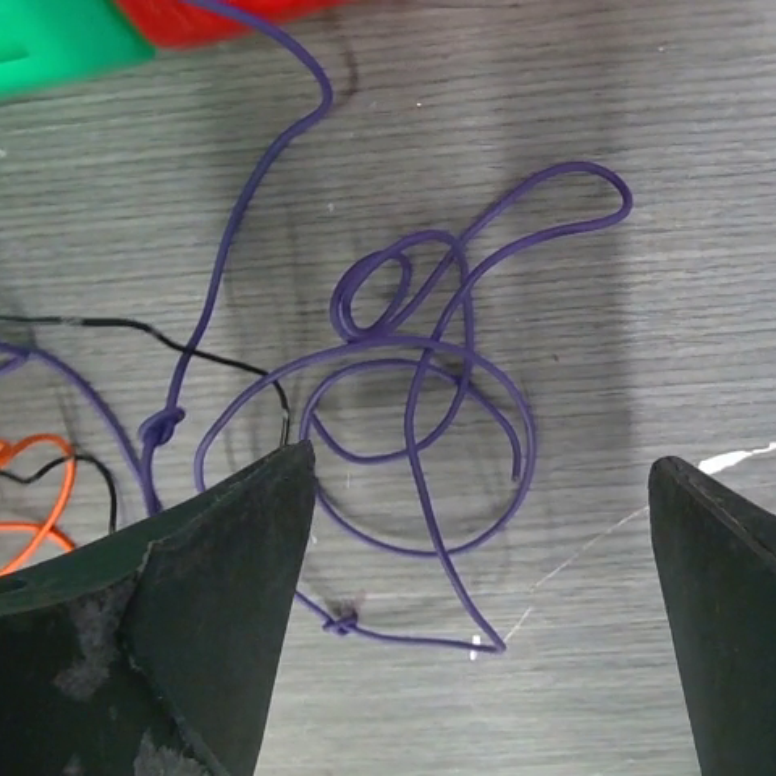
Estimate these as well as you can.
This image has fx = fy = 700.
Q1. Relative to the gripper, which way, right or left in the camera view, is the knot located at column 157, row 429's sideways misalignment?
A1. Left.

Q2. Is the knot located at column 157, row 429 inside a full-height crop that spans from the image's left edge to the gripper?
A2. Yes.

